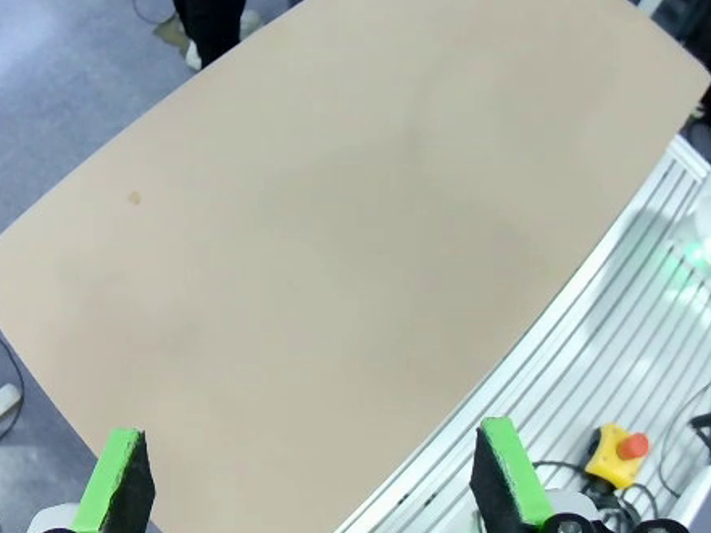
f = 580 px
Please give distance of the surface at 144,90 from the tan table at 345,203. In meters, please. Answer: approx. 1.379 meters
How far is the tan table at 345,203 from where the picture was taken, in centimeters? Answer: approx. 78.5 centimeters
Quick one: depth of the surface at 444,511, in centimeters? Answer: approx. 80.0 centimeters
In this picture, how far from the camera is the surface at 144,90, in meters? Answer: approx. 1.851 meters
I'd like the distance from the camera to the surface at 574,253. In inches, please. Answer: approx. 31.3 inches
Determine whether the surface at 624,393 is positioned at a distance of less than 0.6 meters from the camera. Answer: nope
